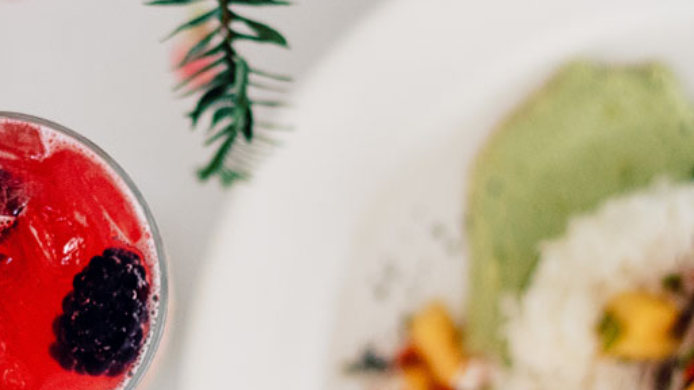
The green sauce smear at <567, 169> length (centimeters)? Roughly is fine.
10 centimeters

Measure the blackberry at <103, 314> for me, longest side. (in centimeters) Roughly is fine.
3 centimeters

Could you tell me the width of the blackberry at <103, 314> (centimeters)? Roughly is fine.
2 centimeters

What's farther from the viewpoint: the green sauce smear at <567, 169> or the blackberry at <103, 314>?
the green sauce smear

